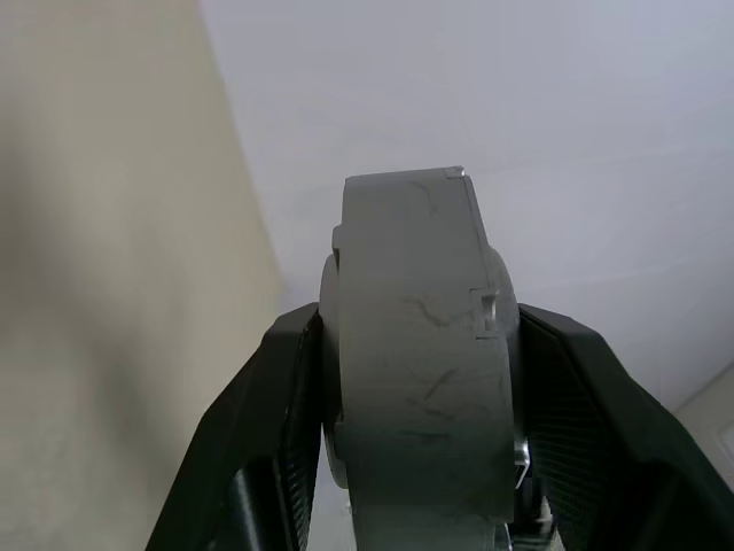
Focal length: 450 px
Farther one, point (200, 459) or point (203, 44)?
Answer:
point (203, 44)
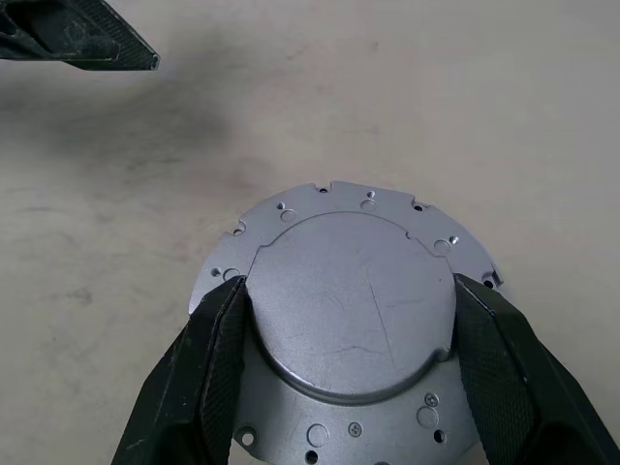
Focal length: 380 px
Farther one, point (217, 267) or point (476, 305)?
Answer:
point (217, 267)
